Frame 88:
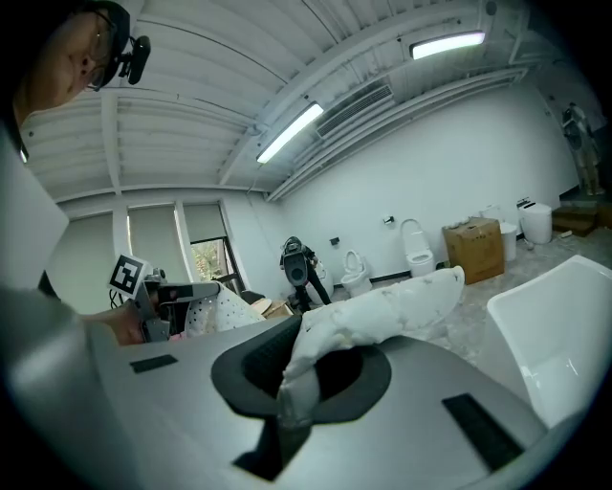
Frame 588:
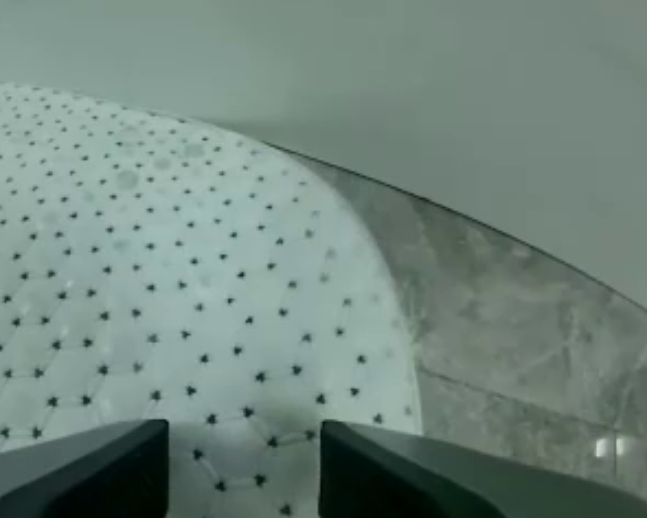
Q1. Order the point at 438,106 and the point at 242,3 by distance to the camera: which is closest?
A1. The point at 242,3

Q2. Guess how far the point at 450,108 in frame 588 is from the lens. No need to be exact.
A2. 20cm

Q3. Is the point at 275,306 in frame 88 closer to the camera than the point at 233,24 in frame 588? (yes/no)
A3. No

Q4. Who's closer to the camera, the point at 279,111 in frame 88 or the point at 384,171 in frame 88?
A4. The point at 279,111 in frame 88

